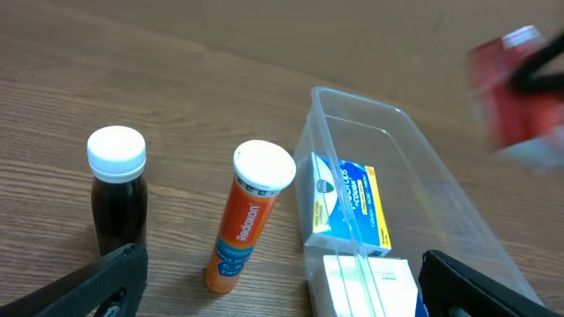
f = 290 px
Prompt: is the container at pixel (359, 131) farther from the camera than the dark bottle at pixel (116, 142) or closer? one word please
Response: farther

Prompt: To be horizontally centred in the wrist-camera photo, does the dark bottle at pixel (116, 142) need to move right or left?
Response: right

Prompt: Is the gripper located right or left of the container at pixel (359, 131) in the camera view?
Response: left

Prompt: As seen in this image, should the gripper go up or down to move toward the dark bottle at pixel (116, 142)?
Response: up

